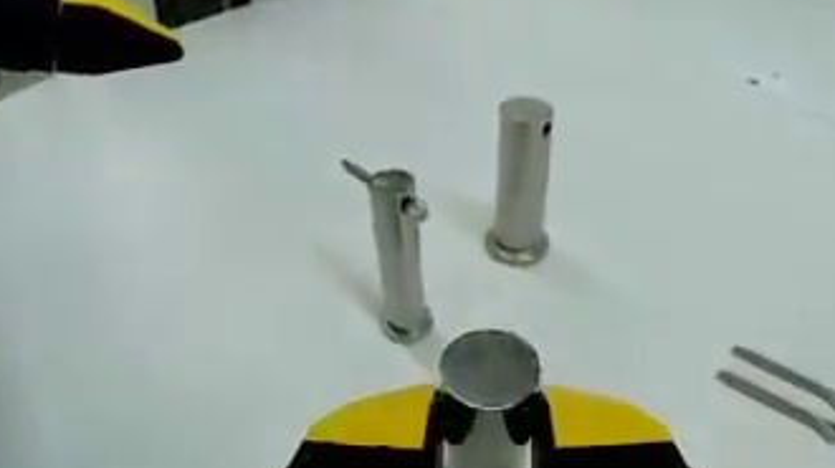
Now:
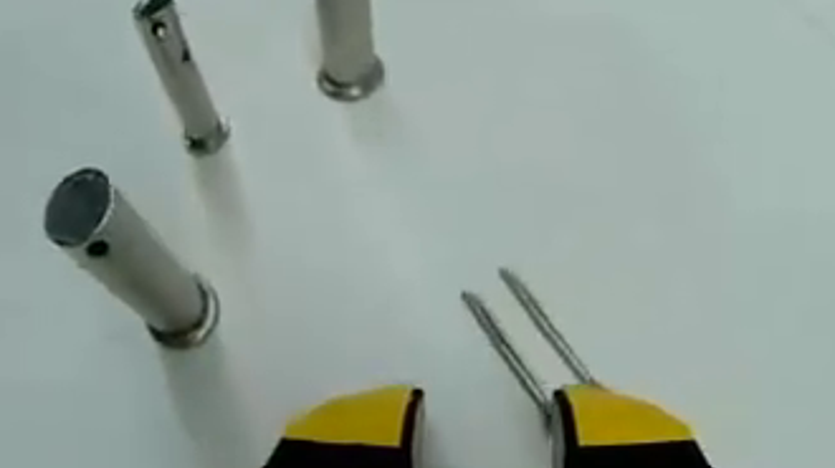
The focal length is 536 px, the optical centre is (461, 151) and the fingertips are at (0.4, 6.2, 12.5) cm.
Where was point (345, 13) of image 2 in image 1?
[530, 178]
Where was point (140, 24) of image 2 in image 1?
[380, 201]
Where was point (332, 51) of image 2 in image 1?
[507, 218]
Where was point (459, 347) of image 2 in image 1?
[750, 425]
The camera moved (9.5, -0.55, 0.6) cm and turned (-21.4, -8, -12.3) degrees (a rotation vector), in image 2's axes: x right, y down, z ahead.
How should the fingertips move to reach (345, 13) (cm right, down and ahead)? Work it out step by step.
In image 1: (530, 178)
Lens distortion: small
Without the rotation = (530, 178) rotated by (21.4, 8, 12.3) degrees = (628, -5)
Disparity in x = 628 - 345 = 283 px
Pixels from centre = 628 - 461 = 167 px
Depth = (focal length * move right - pixels from centre * move ahead) / disparity = (536 * 9.5 - 167 * 0.6) / 283 = (5092 - 100.2) / 283 = 4991.8 / 283 = 17.6 cm
Right of the camera: about -4.0 cm
Down from the camera: about -4.7 cm
From the fingertips = (right, down, depth) - fingertips = (-4.0, -4.7, 17.6) - (0.4, 6.2, 12.5) = (-4.4, -10.9, 5.1) cm
If I closed now, would that point be between the fingertips? no
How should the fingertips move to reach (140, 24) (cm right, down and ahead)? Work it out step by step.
In image 1: (380, 201)
Lens distortion: too large to triangulate
Estimated depth: about 13.3 cm
Right of the camera: about -9.4 cm
Down from the camera: about -3.7 cm
From the fingertips = (right, down, depth) - fingertips = (-9.4, -3.7, 13.3) - (0.4, 6.2, 12.5) = (-9.8, -9.9, 0.8) cm
If I closed now, would that point be between the fingertips? no
